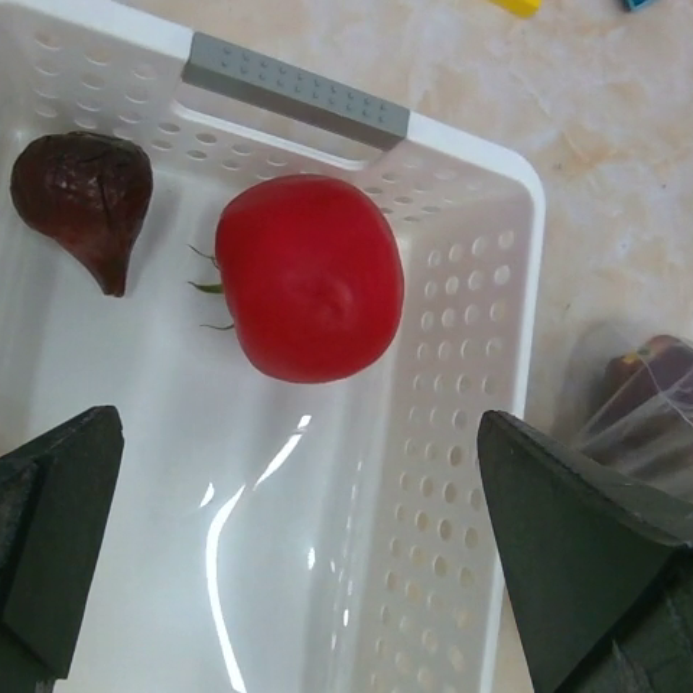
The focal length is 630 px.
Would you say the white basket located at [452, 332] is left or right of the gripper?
right
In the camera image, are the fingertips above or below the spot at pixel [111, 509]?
above
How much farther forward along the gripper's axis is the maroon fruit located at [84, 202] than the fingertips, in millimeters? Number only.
95
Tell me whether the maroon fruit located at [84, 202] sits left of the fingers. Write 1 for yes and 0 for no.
1
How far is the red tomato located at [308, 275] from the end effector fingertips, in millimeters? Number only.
79
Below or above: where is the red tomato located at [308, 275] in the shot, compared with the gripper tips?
above
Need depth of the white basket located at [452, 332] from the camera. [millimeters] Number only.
271
